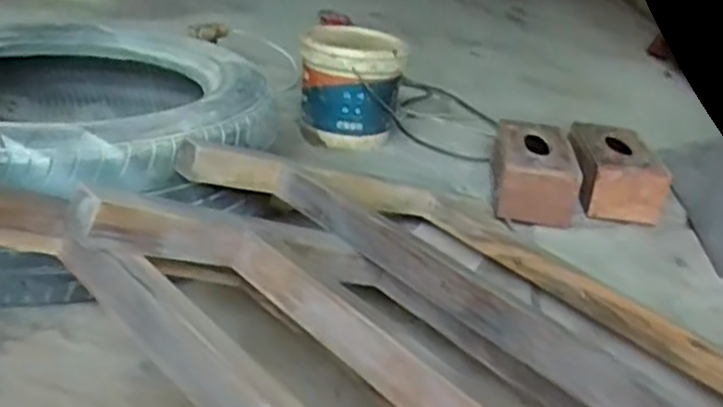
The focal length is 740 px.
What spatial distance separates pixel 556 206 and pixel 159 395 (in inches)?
30.34

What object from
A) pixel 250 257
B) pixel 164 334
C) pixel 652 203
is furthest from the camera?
pixel 652 203

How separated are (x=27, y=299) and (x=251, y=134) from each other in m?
0.35

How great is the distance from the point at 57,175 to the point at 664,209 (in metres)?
1.01

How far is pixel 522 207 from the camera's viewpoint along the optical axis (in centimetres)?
125.6

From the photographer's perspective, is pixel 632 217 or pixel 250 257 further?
pixel 632 217

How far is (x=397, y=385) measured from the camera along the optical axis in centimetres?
54.2

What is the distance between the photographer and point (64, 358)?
2.636ft

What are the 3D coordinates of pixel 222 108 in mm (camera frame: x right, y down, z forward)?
(-193, -132, 1025)

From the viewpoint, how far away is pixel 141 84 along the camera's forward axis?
146.9 cm

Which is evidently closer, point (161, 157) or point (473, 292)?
point (473, 292)

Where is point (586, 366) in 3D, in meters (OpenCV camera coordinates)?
(0.182, 0.132, 0.597)

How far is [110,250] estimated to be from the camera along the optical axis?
0.60m

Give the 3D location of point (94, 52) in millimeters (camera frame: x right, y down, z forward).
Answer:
(-498, -282, 1378)

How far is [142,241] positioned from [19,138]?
0.27 metres

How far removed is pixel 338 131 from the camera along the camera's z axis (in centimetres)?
148.7

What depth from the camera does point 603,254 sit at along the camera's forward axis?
120.3 cm

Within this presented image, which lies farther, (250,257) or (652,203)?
(652,203)

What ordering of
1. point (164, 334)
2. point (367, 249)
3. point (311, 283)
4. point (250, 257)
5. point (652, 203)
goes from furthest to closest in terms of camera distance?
point (652, 203) → point (367, 249) → point (250, 257) → point (311, 283) → point (164, 334)

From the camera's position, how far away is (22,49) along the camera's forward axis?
133.2 centimetres

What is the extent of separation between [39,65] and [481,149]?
1000 mm

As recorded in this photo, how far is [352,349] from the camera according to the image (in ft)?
1.97

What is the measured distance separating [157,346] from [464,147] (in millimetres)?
1341
